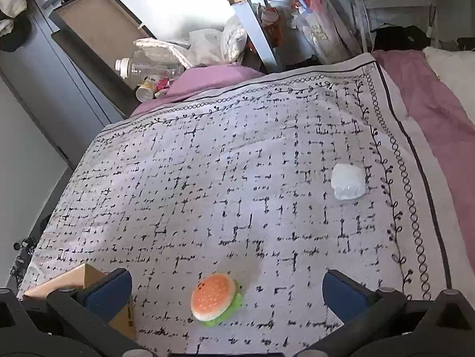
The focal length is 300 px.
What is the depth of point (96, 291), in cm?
10.1
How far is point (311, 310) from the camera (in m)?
0.289
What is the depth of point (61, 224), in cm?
58.3
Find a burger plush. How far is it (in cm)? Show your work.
Location: (215, 302)
Edge pixels: (203, 278), (224, 320)
Size in pixels = sqrt((224 - 203)**2 + (320 - 278)**2) = 47 px
True size ~ 5.2 cm
Depth = focal length * true size / size in pixels = 300 * 5.2 / 47 = 33.2 cm
